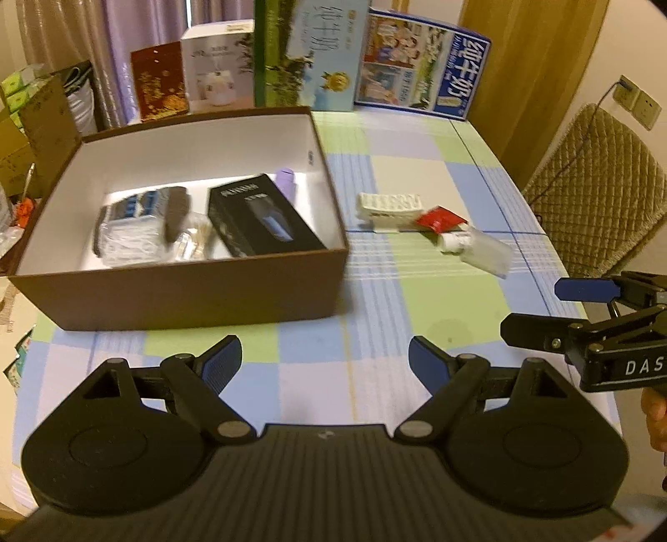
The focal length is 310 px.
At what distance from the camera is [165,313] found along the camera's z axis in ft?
0.876

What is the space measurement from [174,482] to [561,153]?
3.570 feet

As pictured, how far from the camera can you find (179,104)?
1.702 ft

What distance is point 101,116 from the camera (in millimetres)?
1104

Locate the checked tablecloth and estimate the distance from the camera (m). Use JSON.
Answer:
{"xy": [417, 300], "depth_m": 0.354}

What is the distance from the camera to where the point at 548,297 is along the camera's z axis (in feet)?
1.226

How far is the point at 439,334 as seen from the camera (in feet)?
1.084

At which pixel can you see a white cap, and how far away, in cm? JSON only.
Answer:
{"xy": [452, 242], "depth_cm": 38.7}

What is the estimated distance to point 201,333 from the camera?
0.991ft

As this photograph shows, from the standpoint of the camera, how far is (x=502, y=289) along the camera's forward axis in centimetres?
37.6

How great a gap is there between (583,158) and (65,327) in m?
1.186

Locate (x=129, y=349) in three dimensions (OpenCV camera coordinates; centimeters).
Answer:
(-21.3, 8.9, 27.9)

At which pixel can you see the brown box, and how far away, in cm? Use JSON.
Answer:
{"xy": [187, 292], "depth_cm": 24.4}

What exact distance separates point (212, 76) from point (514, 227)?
600 millimetres

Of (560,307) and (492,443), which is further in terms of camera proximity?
(560,307)

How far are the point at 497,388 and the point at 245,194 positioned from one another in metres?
0.307

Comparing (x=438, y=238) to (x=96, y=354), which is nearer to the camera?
(x=96, y=354)

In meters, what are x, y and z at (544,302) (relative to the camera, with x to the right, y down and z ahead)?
(0.314, 0.052, 0.368)

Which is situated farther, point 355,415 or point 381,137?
point 381,137

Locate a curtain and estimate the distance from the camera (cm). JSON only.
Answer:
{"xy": [124, 37], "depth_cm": 88.0}

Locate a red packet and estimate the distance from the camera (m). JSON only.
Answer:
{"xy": [440, 219], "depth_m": 0.395}

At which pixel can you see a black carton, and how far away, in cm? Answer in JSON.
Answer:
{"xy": [262, 217], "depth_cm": 32.0}

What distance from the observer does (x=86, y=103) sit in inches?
35.76
